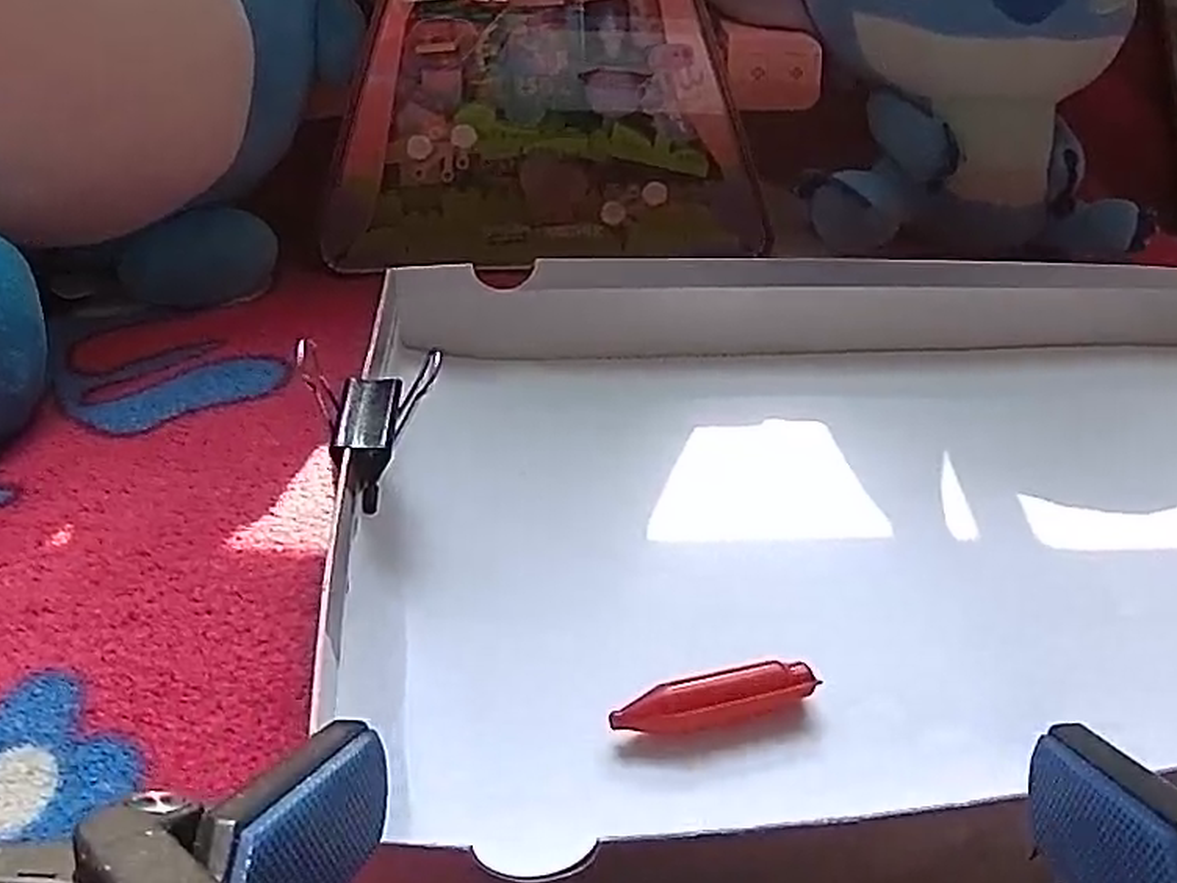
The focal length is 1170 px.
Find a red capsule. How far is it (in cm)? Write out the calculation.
Pixel: (716, 699)
Endpoints: (609, 725), (817, 679)
Apparent size = sqrt((817 - 609)**2 + (725 - 679)**2) = 213 px
Real size ~ 4.7 cm
Distance = focal length * real size / apparent size = 1170 * 4.7 / 213 = 25.8 cm
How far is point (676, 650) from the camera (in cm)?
26.7
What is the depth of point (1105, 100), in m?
0.54
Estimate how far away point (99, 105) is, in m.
0.35
